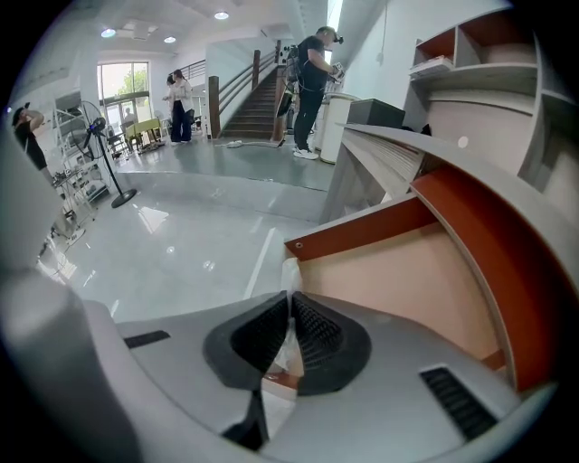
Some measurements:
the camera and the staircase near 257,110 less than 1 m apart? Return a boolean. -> False
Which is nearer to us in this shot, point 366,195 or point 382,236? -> point 382,236
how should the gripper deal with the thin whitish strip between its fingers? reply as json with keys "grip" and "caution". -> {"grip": "pinch it gently between the black ribbed pads", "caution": "move slowly so it doesn't tear or snag on the drawer edge"}
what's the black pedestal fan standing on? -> it's standing on the shiny grey floor.
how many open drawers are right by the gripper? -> there's one open drawer by the gripper.
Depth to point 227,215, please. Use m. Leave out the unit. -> 1.089
